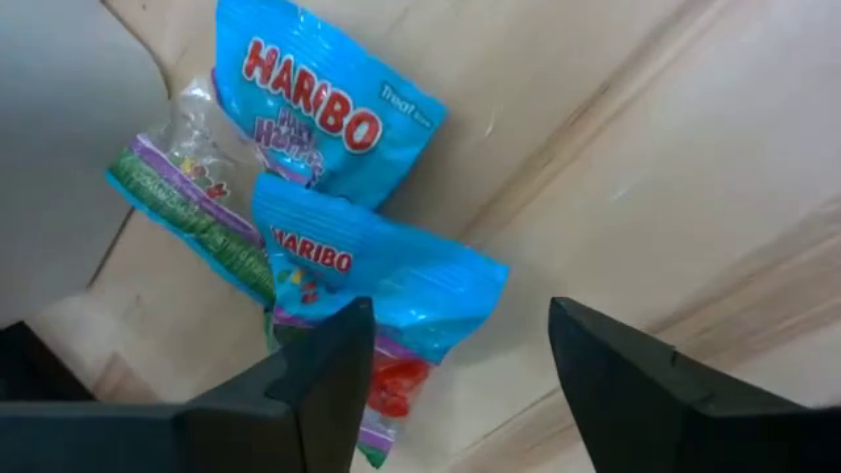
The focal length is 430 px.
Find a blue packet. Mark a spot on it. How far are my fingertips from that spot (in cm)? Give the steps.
Where the fingertips would meet: pixel (463, 315), depth ≈ 11.0 cm
Blue packet: pixel (434, 284), depth ≈ 11.8 cm
Forward = object depth − fingertip depth = 11.8 − 11.0 = 0.8 cm
Right of the fingertips ≈ -0.7 cm
Down from the fingertips ≈ -0.7 cm
Distance = √(forward² + right² + down²) = √(0.8² + (-0.7)² + (-0.7)²) = 1.3 cm
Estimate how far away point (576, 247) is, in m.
0.119
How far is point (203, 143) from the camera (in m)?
0.128
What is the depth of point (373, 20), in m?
0.118
